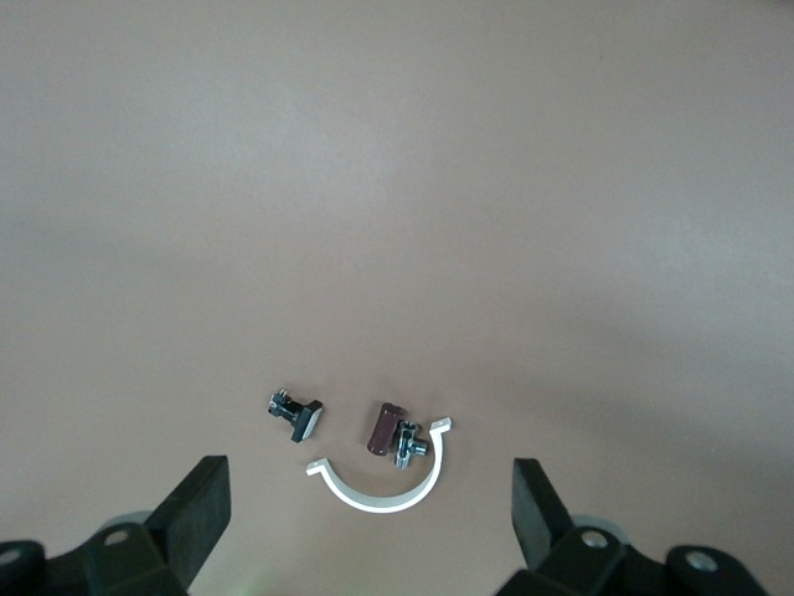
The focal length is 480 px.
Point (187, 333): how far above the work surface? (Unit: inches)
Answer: 0.0
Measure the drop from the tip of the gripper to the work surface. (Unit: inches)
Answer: 17.1
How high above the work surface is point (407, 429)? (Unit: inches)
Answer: 0.7
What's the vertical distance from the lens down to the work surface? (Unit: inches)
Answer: 23.1
